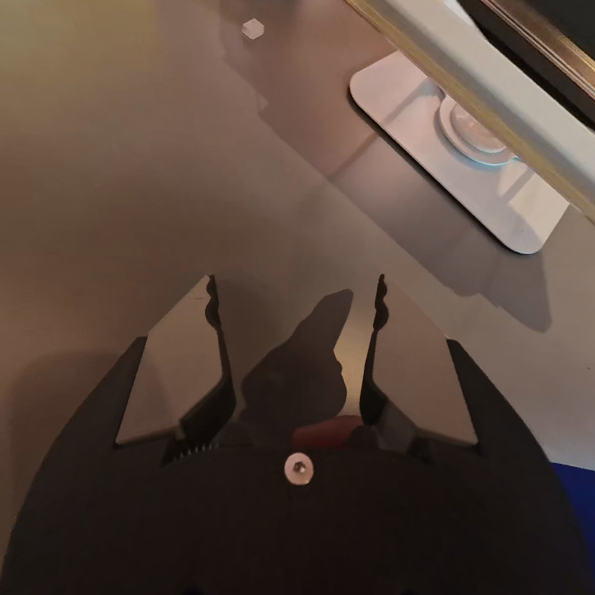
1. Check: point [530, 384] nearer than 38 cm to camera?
Yes
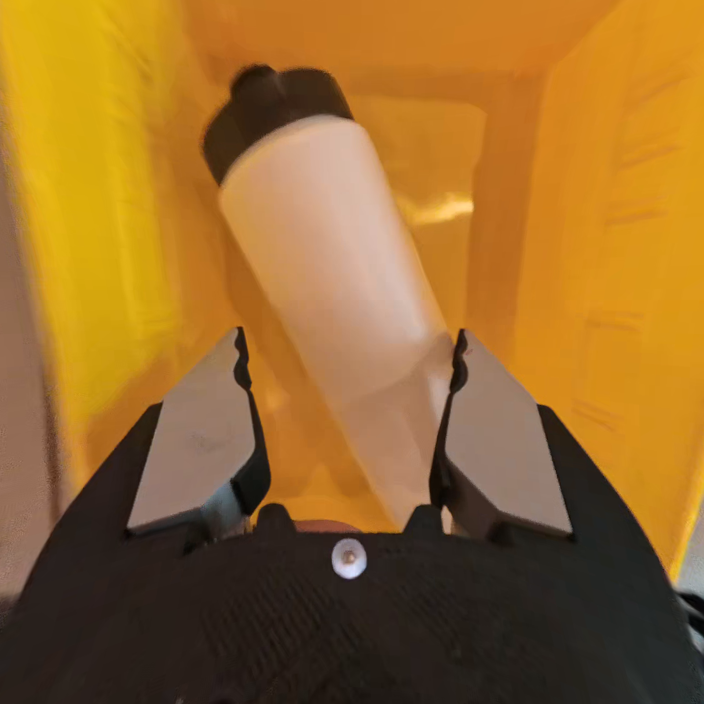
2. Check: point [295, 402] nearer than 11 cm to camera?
No
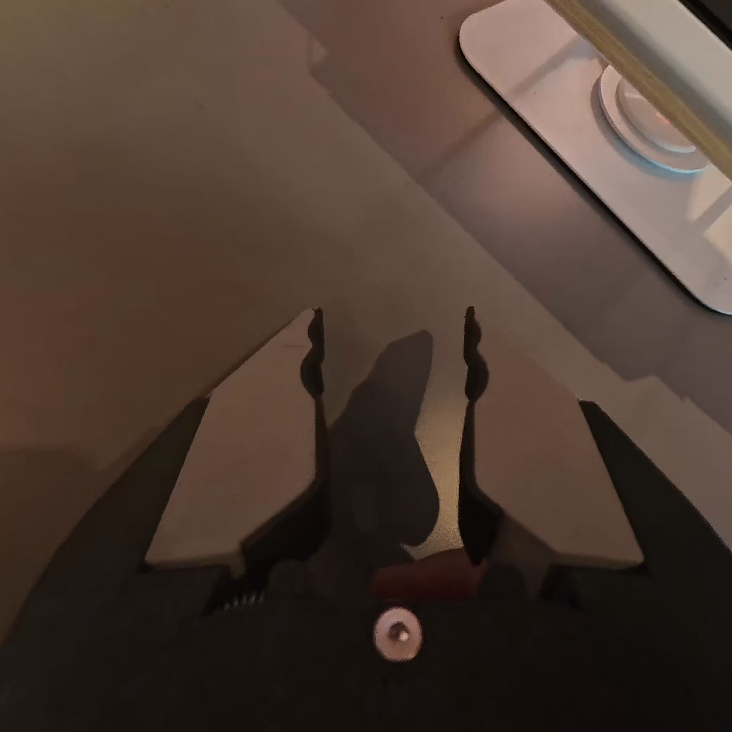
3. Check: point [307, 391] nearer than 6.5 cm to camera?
No
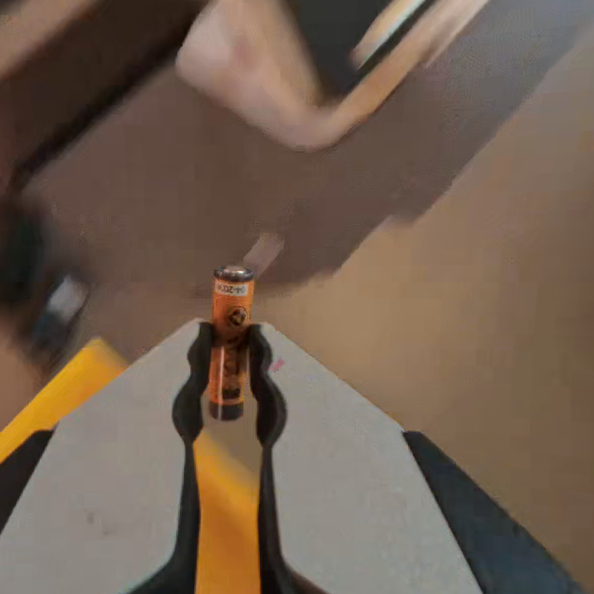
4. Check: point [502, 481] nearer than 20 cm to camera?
No
